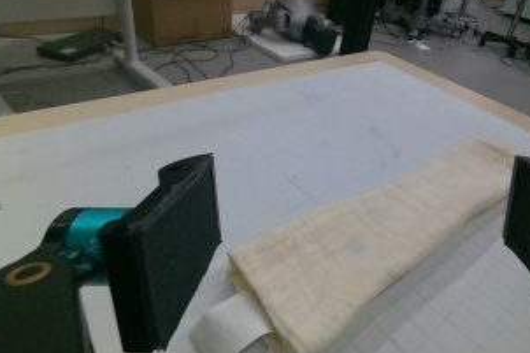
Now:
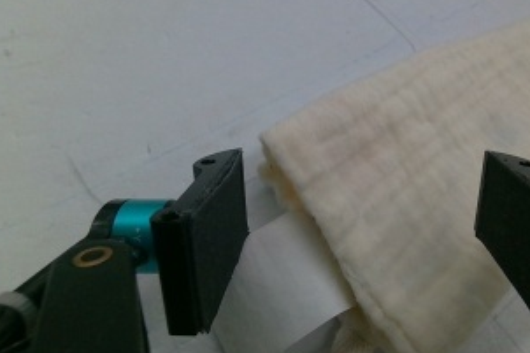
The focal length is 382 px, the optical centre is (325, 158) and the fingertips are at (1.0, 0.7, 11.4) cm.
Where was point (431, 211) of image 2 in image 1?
[315, 286]
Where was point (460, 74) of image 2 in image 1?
[334, 218]
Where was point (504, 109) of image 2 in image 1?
[359, 235]
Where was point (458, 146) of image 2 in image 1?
[332, 255]
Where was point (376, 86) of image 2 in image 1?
[287, 226]
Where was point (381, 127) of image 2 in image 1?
[289, 246]
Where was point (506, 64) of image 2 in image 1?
[361, 211]
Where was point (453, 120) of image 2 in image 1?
[330, 241]
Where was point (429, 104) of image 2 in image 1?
[316, 234]
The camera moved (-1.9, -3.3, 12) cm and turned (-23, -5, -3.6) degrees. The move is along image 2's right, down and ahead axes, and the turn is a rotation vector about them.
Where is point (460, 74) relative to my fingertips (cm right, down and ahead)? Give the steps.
In image 1: (334, 218)
Lens distortion: small
With the camera's turn undone = (334, 218) rotated by (23, 5, 3.6) degrees = (369, 64)
Parallax in x = 369 - 460 = -91 px
Pixels from centre = 369 - 325 = 44 px
Depth = (focal length · move right - pixels from centre · move ahead) / parallax = (382 · (-1.9) - 44 · 12) / (-91) = (-725.8 - 528) / (-91) = -1253.8 / (-91) = 13.8 cm
Right of the camera = (x - centre x) · depth / focal length = (460 - 325) · 13.8 / 382 = 4.9 cm
Down from the camera = (y - centre y) · depth / focal length = (74 - 158) · 13.8 / 382 = -3.0 cm
Offset = (right, down, depth) - fingertips = (4.9, -3.0, 13.8) - (1.0, 0.7, 11.4) = (3.9, -3.7, 2.4) cm
Would the fingertips close on that exact spot? no
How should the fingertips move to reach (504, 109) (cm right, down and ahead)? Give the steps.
In image 1: (359, 235)
Lens distortion: small
With the camera's turn undone = (359, 235) rotated by (23, 5, 3.6) degrees = (393, 83)
Parallax in x = 393 - 504 = -111 px
Pixels from centre = 393 - 325 = 68 px
Depth = (focal length · move right - pixels from centre · move ahead) / parallax = (382 · (-1.9) - 68 · 12) / (-111) = (-725.8 - 816) / (-111) = -1541.8 / (-111) = 13.9 cm
Right of the camera = (x - centre x) · depth / focal length = (504 - 325) · 13.9 / 382 = 6.5 cm
Down from the camera = (y - centre y) · depth / focal length = (109 - 158) · 13.9 / 382 = -1.8 cm
Offset = (right, down, depth) - fingertips = (6.5, -1.8, 13.9) - (1.0, 0.7, 11.4) = (5.5, -2.5, 2.5) cm
Would the fingertips close on that exact spot? no
